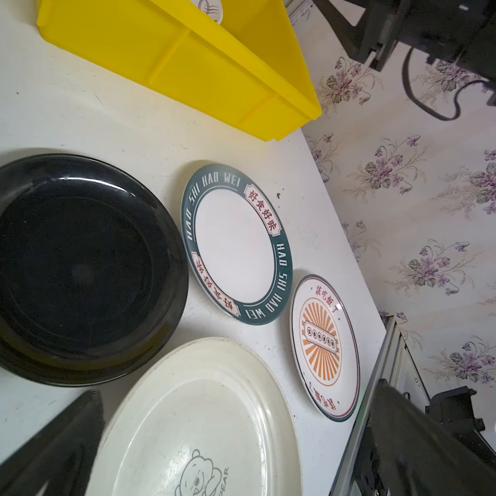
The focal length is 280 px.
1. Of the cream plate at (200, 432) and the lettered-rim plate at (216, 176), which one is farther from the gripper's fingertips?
lettered-rim plate
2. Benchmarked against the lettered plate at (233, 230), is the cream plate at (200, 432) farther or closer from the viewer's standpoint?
closer
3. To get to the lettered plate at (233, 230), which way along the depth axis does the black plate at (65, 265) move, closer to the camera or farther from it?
farther
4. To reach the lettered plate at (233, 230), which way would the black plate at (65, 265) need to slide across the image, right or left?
right
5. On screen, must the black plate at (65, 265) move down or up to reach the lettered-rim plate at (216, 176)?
up
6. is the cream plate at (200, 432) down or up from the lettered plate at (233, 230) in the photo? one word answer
down
